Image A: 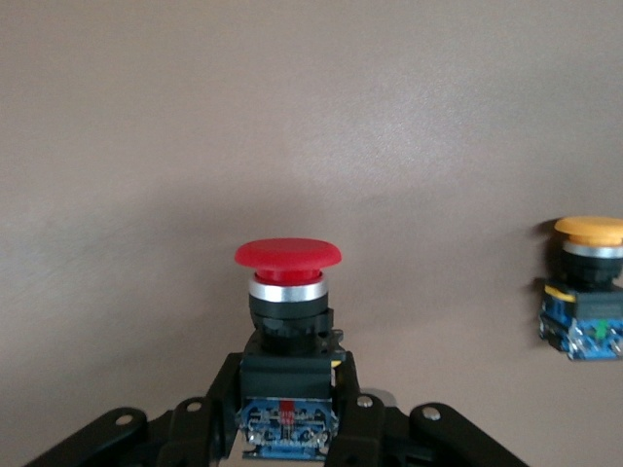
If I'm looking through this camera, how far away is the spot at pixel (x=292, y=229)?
22.1 cm.
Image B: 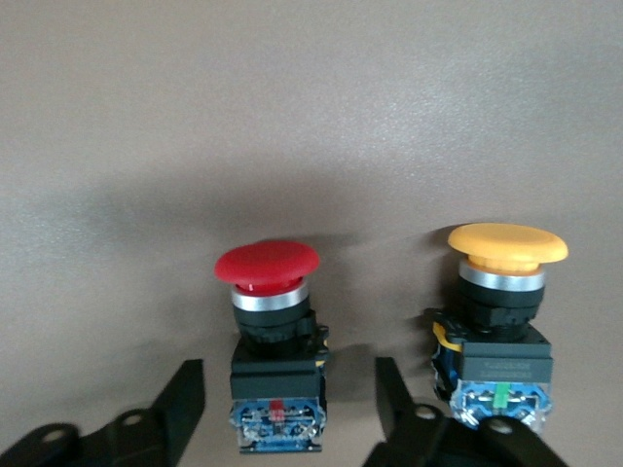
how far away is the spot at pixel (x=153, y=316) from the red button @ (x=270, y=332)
6.1 cm.
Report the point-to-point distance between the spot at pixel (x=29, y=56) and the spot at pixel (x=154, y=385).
14.7 cm.
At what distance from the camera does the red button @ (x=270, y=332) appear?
14.0 cm.
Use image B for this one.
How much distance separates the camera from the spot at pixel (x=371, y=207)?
15.5 cm.
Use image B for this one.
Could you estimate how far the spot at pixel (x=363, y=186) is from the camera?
15.3 cm.
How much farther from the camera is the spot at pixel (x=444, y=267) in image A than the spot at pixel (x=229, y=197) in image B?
7.1 cm.
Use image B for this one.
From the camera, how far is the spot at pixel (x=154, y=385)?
17.2 cm.
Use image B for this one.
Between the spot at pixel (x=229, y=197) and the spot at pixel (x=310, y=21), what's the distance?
7.6 cm.
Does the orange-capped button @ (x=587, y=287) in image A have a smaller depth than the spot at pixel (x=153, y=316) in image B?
No.
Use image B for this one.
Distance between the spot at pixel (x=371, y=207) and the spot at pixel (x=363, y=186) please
0.9 cm.
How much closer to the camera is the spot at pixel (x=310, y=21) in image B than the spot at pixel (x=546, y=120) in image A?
7.5 cm.
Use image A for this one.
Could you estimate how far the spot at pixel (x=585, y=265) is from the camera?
20.5 cm.
